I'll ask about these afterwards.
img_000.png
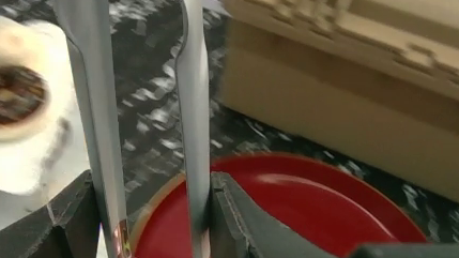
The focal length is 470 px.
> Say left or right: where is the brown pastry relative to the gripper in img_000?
Left
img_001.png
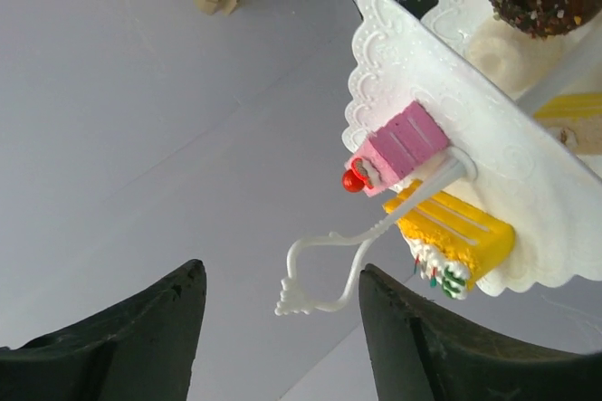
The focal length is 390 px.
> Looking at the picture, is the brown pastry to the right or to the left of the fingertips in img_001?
Right
